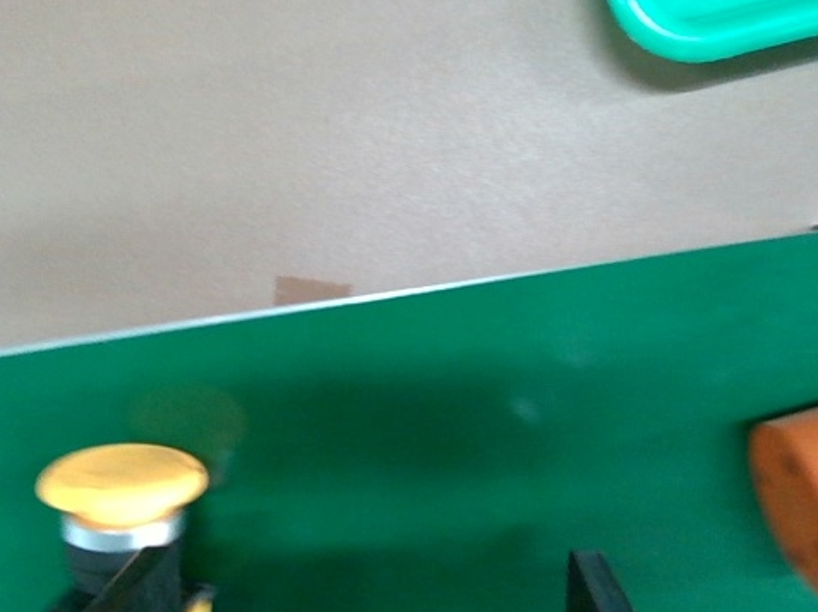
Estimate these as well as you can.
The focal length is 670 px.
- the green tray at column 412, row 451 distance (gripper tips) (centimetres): 3.2
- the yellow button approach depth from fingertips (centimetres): 1.6
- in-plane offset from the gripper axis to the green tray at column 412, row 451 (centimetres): right 0.8, up 2.3
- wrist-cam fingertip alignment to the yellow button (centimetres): left 7.2, up 1.5
